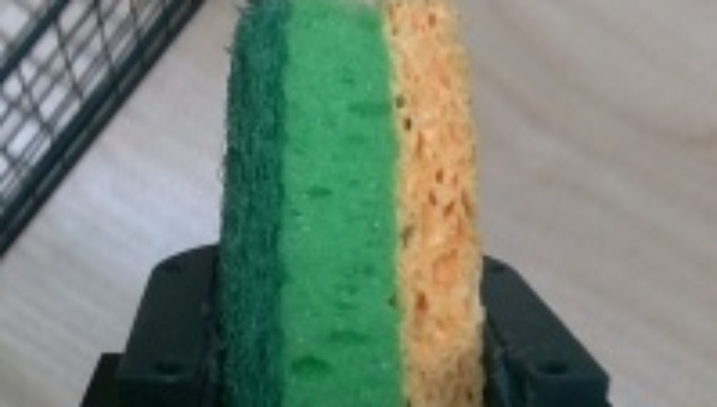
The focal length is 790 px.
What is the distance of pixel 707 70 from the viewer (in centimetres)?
27.7

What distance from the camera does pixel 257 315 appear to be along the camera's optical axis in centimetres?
7.6

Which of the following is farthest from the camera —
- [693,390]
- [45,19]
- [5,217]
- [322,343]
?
[693,390]

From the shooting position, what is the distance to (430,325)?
7.8 centimetres

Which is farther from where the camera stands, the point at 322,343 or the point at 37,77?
the point at 37,77

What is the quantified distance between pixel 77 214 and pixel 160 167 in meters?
0.028

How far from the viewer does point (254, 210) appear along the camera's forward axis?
0.260 feet

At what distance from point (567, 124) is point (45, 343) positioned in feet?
0.570

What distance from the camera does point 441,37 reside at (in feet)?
0.293

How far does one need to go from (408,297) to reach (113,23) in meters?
0.188

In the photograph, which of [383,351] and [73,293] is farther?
[73,293]

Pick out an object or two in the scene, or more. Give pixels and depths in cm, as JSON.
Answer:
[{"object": "sponge", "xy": [347, 333], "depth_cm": 7.5}]

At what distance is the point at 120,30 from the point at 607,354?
17.7 cm

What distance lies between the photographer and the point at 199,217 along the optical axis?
0.228m

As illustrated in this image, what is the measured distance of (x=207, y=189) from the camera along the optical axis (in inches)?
9.07

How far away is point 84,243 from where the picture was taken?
21.8cm

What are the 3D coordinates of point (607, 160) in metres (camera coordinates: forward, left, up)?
(0.260, -0.077, 0.013)

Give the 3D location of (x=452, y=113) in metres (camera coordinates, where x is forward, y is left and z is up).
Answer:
(0.085, -0.009, 0.009)
